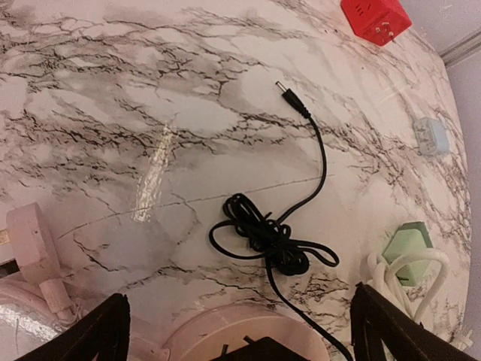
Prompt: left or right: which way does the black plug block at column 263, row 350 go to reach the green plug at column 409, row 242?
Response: Right

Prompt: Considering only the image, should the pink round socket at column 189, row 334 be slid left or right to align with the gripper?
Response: Right

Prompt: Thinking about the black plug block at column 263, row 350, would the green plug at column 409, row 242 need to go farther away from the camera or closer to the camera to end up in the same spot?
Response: Closer

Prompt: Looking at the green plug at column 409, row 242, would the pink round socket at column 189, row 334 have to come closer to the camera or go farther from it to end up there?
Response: Farther

